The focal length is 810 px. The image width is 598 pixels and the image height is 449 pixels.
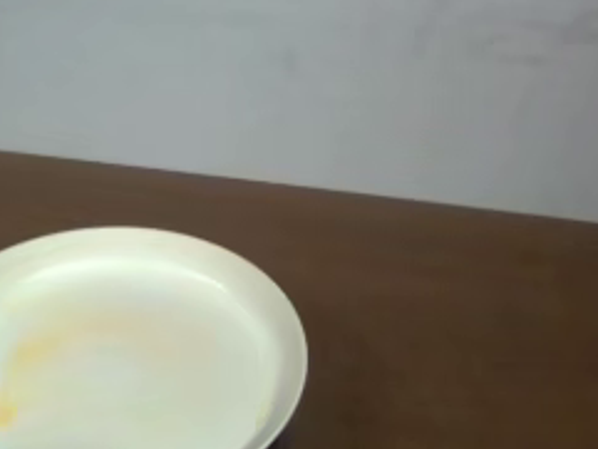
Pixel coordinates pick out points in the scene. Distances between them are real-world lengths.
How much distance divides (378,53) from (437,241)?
141 mm

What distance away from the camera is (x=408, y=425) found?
0.39m

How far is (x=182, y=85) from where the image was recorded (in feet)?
2.03

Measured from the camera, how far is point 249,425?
14.14 inches

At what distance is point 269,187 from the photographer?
0.63 m

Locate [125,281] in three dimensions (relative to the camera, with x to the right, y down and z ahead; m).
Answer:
(-0.095, 0.031, 0.430)

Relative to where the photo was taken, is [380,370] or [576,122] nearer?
[380,370]

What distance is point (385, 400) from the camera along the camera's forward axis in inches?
16.10

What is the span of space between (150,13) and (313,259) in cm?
22.5

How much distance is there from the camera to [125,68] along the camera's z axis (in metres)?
0.61

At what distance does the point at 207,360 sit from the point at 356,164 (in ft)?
0.91

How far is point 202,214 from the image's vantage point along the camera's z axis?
58.1 cm

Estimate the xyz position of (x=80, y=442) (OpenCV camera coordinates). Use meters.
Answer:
(-0.096, 0.096, 0.342)

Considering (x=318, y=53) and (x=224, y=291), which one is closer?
(x=224, y=291)

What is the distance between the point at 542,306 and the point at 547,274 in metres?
0.04

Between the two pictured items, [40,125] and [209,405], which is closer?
[209,405]

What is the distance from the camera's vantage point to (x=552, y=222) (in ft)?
2.04

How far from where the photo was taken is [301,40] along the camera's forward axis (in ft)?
1.95

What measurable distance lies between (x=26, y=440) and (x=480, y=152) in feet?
1.32

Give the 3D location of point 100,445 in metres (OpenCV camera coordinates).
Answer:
(-0.087, 0.097, 0.342)

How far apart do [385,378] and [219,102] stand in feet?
0.92
